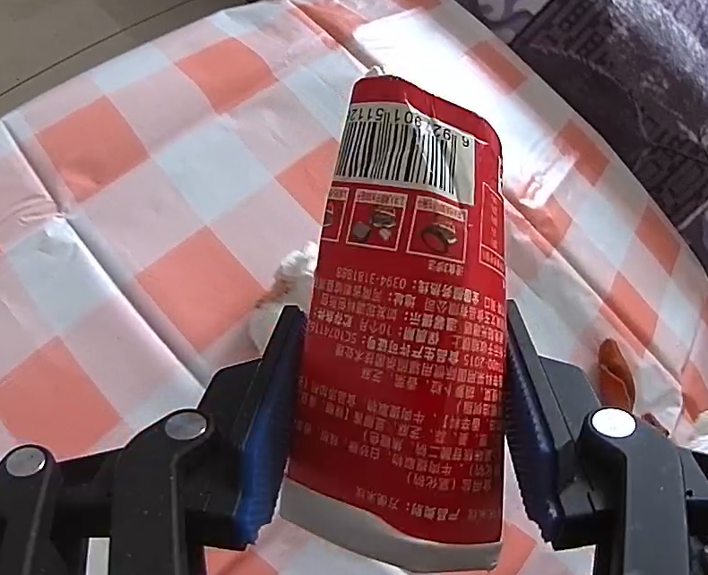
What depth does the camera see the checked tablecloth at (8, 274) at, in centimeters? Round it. It's about 26 centimeters away.
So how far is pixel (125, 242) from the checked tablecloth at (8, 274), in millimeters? 72 millimeters
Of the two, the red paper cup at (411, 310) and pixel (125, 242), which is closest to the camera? The red paper cup at (411, 310).
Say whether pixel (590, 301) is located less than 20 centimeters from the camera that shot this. nope
